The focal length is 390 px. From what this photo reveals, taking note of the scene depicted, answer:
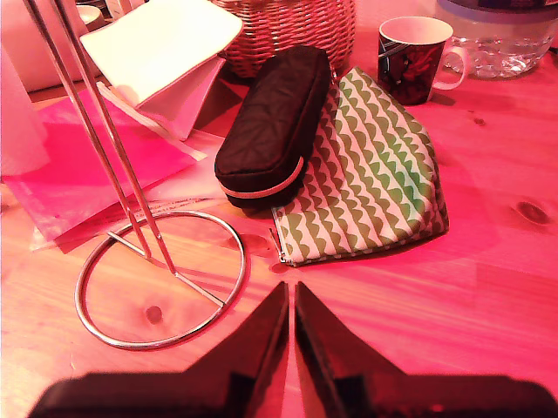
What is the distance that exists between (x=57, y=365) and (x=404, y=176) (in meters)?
0.300

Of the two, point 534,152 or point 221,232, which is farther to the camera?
point 534,152

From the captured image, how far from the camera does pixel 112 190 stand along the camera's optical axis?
0.387 metres

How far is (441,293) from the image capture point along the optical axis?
0.985ft

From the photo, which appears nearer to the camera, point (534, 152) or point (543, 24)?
point (534, 152)

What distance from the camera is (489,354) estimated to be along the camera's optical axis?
26.5cm

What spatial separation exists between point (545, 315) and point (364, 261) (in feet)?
0.432

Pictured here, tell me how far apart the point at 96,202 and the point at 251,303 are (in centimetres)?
18.6

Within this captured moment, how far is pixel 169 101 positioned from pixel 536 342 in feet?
1.287

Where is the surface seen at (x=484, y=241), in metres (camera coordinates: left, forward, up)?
(-0.168, 0.333, -0.026)

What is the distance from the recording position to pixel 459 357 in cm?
26.5

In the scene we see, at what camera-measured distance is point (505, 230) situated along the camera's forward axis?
1.118ft

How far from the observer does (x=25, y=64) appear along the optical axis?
53.4cm

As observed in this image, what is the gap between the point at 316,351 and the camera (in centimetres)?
8.7

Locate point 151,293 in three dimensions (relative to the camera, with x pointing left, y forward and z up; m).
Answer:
(0.106, 0.314, -0.065)

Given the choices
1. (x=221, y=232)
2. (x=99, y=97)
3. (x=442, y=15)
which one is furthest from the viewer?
(x=442, y=15)

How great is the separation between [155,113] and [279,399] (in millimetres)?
377

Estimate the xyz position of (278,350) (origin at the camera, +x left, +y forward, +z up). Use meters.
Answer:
(0.002, 0.099, -0.035)

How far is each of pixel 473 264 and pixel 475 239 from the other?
0.028m

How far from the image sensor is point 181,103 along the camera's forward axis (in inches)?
17.04

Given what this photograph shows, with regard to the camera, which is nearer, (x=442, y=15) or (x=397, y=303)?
(x=397, y=303)

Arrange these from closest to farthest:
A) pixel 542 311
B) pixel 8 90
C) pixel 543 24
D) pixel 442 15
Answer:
pixel 542 311
pixel 8 90
pixel 543 24
pixel 442 15

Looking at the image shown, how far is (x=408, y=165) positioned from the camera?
0.338 metres
